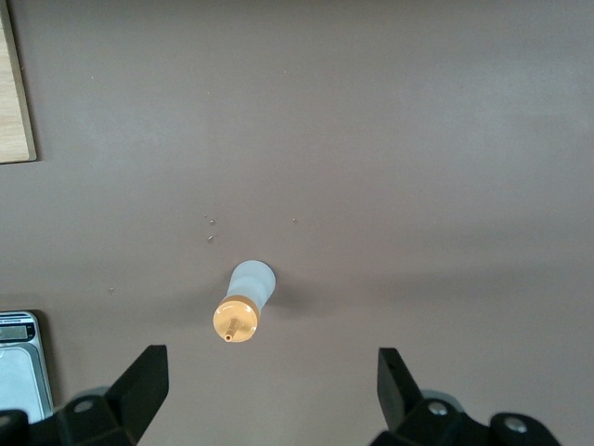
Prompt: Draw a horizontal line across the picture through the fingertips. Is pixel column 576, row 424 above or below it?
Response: In the picture, pixel column 576, row 424 is below the fingertips.

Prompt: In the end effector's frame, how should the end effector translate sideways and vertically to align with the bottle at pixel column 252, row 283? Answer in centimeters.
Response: The in-plane displacement from the gripper axis to the bottle at pixel column 252, row 283 amounts to 5 centimeters left and 6 centimeters down.

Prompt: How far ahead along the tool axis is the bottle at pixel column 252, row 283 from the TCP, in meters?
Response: The along-axis distance from the fingertips to the bottle at pixel column 252, row 283 works out to 0.32 meters.

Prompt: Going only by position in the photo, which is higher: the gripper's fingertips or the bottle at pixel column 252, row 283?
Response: In the photo, the bottle at pixel column 252, row 283 appears higher than the gripper's fingertips.

